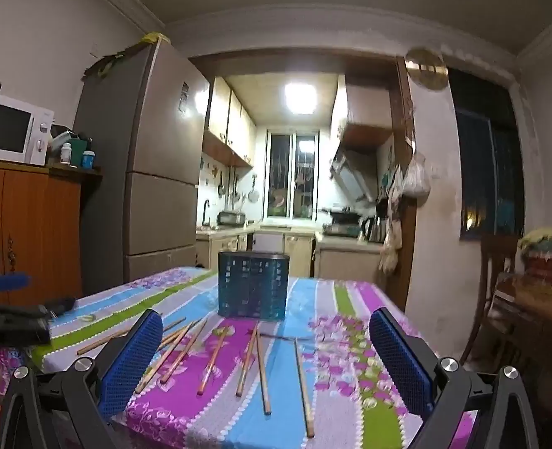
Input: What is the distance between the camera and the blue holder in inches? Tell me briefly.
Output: It's roughly 20.0 in from the lens.
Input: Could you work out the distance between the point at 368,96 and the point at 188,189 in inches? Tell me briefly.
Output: I'd say 57.3 in.
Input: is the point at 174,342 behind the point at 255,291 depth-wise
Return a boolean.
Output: false
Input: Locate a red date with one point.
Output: I don't see the red date anywhere in the frame.
